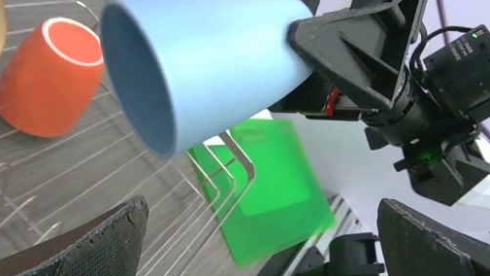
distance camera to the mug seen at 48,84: 34.4 cm
